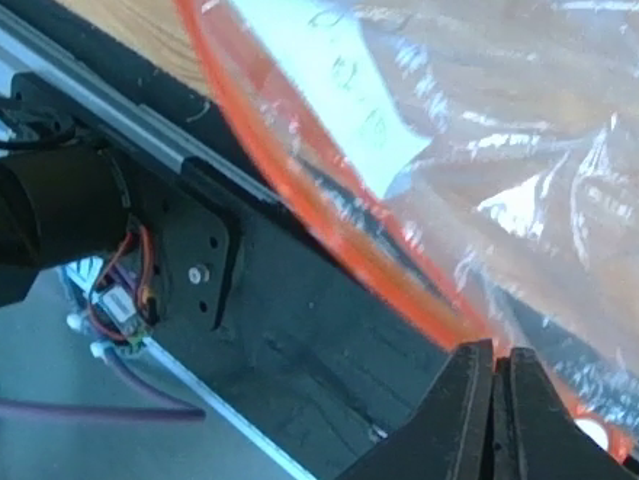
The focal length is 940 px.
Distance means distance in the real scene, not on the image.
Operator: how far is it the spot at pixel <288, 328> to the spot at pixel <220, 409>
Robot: 0.089 m.
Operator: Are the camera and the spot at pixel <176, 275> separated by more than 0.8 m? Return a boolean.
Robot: False
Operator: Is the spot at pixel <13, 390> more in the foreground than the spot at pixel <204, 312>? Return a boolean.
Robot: False
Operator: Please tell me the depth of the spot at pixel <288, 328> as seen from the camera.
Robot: 0.485 m.
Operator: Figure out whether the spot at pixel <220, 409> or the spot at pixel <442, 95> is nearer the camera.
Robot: The spot at pixel <442, 95>.
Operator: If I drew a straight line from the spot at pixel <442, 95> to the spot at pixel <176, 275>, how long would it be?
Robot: 0.261 m.
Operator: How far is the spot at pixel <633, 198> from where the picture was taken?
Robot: 0.308 m.
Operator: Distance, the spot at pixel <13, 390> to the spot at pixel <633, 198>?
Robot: 0.541 m.
